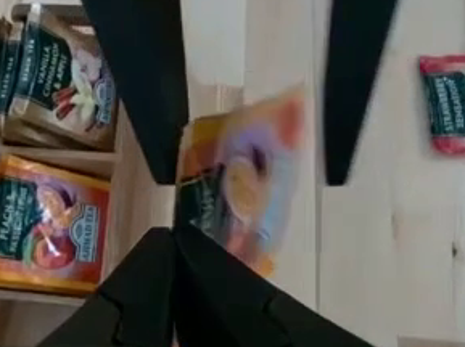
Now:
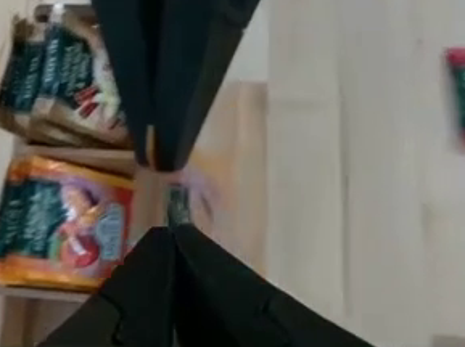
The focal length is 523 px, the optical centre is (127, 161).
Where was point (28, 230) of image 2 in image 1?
[2, 231]
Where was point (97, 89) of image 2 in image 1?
[74, 90]
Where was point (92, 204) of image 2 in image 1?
[68, 205]
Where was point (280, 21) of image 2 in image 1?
[258, 26]
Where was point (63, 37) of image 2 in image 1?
[40, 37]
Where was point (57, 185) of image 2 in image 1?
[32, 185]
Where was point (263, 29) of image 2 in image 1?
[240, 34]
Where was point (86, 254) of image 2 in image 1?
[60, 256]
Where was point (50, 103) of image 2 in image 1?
[26, 103]
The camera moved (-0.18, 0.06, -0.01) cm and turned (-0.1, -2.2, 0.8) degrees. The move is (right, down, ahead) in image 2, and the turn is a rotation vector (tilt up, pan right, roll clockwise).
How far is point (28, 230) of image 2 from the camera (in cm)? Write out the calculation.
In image 1: (2, 231)
Lens distortion: small
Without the rotation = (2, 231) rotated by (0.1, 2.2, -0.8) degrees = (24, 231)
Parallax in x = 24 - 28 = -4 px, too small to triangulate
Estimated depth: about 27.6 cm
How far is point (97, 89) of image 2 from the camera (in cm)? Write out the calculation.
In image 1: (74, 90)
Lens distortion: small
Without the rotation = (74, 90) rotated by (0.1, 2.2, -0.8) degrees = (93, 90)
Parallax in x = 93 - 97 = -4 px, too small to triangulate
Estimated depth: about 28.8 cm
